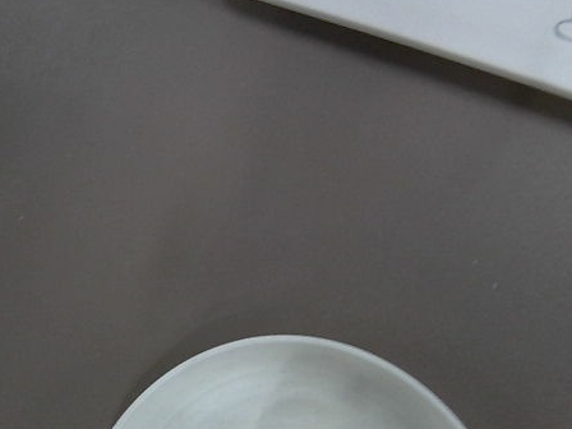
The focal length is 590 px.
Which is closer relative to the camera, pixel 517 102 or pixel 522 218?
pixel 522 218

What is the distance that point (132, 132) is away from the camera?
0.358 meters

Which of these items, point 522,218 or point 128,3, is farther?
point 128,3

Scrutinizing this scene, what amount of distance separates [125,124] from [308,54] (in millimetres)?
118

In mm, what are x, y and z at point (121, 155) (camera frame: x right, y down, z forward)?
(-99, -36, 354)

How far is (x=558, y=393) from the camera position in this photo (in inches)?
10.65

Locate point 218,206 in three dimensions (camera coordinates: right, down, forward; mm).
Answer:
(-38, -5, 331)

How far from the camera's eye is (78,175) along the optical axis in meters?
0.355

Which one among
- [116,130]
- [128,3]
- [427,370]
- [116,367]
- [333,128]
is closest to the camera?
[427,370]

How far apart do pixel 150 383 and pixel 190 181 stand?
0.115 metres

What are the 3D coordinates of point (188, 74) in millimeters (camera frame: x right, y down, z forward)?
(-60, -85, 364)

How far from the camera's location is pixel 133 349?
1.029 ft

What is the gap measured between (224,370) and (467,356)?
0.117 meters

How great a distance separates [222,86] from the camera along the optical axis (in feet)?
1.170

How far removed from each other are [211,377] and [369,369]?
76mm

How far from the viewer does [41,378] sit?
0.318 metres

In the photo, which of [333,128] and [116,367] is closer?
[116,367]

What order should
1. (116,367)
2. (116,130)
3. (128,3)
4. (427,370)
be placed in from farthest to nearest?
(128,3) > (116,130) > (116,367) > (427,370)

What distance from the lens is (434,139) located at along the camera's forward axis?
0.320m

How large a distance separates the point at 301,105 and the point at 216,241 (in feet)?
0.304

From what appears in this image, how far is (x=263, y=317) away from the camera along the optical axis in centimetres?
30.6

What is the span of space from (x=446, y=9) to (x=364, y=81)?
6.0cm

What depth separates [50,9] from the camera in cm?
40.3
